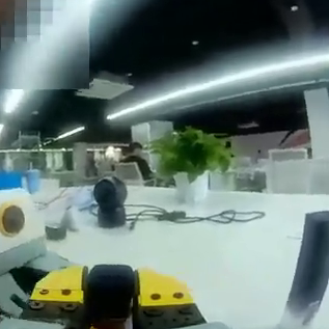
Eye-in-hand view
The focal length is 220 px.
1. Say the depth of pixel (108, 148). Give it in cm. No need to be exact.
503 cm
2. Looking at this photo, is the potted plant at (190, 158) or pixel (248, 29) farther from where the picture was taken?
pixel (248, 29)
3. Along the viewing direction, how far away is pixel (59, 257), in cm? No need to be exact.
18 cm
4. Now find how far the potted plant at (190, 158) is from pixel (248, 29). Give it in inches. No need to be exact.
103 in
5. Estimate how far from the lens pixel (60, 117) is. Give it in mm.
4918 mm
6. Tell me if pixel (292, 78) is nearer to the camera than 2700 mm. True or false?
false
